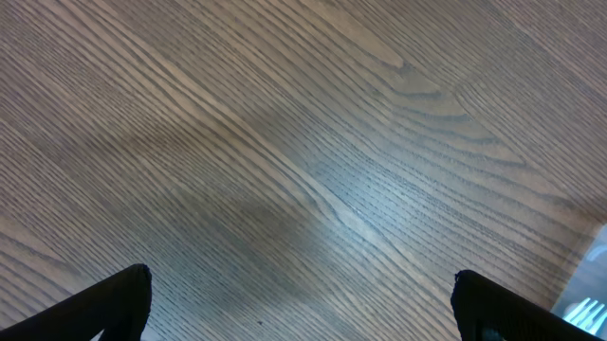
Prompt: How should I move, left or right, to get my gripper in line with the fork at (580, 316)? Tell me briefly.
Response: To bring the tool in line with the fork at (580, 316), nudge it right.

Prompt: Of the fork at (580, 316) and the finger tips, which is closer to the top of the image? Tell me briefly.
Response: The finger tips are closer to the top edge than the fork at (580, 316).

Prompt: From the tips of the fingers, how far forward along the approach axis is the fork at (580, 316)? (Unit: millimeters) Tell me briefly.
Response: The approach-axis offset between the TCP and the fork at (580, 316) is 103 mm.

